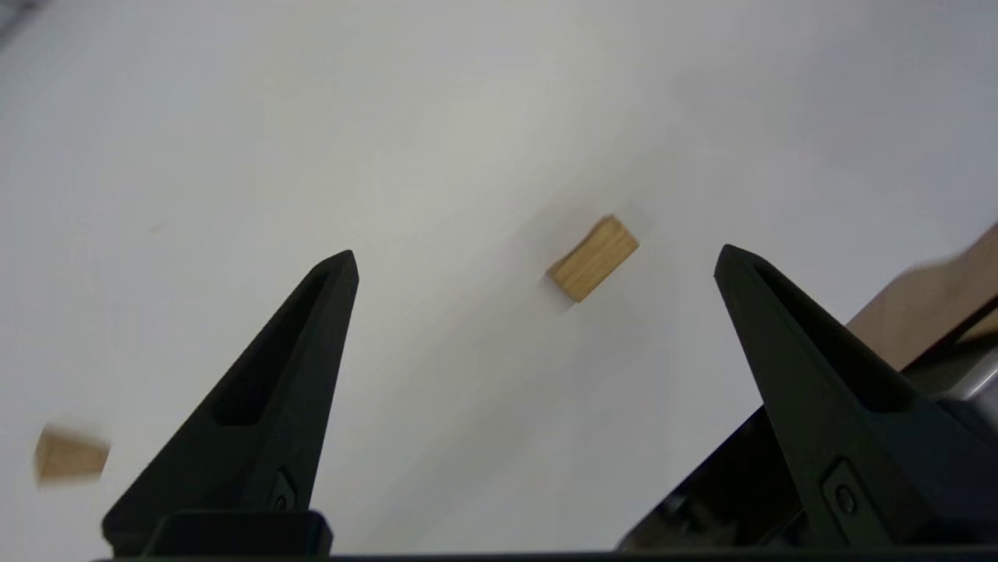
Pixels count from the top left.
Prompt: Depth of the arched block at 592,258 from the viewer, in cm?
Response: roughly 34.0 centimeters

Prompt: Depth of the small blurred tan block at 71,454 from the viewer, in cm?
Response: roughly 35.6 centimeters

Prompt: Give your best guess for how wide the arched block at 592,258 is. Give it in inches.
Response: roughly 1.2 inches

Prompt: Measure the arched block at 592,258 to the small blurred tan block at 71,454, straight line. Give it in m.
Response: roughly 0.394 meters

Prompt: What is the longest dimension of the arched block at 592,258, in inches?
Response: roughly 2.4 inches

